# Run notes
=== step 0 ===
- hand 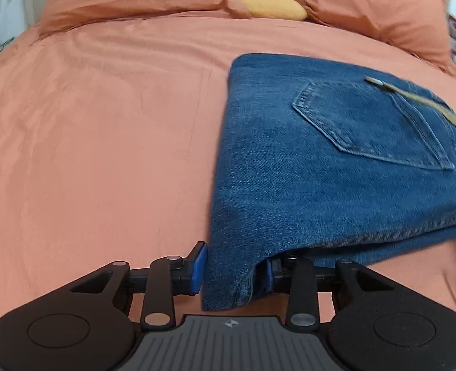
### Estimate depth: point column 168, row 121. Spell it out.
Twenty-three centimetres.

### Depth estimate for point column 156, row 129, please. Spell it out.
Twenty-two centimetres.

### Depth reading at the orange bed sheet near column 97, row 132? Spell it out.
Twenty-two centimetres.

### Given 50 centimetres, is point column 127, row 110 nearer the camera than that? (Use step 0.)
Yes.

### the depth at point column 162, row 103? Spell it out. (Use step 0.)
Twenty-five centimetres.

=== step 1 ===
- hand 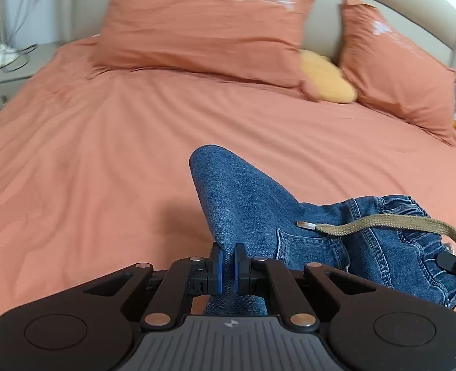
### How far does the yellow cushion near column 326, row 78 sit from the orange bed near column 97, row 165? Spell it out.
Seventy-two centimetres.

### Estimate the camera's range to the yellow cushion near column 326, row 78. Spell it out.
Seventy-three centimetres.

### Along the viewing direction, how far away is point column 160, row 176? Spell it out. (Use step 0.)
Eighteen centimetres.

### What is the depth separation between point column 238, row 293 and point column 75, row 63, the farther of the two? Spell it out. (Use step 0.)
Twenty-two centimetres.

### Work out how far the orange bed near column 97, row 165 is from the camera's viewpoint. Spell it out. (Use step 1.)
Forty-one centimetres.

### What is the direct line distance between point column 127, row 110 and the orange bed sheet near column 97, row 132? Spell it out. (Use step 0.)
Four centimetres.

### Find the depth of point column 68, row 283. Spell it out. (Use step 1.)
Twenty-seven centimetres.

